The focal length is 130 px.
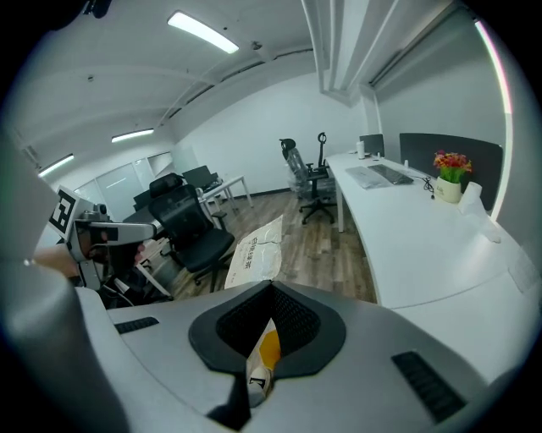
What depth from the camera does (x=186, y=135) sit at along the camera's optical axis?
3151 mm

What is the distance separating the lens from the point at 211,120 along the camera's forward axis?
107.63 inches

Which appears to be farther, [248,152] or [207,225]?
[248,152]

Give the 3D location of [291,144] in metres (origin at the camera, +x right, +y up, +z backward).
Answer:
(0.273, 1.025, -1.607)

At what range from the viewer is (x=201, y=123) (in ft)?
9.27

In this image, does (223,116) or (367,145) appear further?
(223,116)

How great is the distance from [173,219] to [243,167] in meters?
2.51

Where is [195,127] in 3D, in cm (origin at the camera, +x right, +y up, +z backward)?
(-222.7, 266.5, -293.9)

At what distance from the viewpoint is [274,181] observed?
3.16 meters

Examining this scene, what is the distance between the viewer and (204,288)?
3.932ft

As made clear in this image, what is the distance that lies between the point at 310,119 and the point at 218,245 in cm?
280.0

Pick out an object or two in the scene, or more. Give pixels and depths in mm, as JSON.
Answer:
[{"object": "packet", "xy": [256, 249], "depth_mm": 145}]

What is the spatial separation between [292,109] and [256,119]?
2.765ft

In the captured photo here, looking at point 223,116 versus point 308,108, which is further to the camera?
point 223,116

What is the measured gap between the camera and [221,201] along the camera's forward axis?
4.01m

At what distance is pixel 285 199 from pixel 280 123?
1.69 m

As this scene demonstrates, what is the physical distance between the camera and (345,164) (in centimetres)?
111.7

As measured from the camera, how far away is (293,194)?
294.8 cm
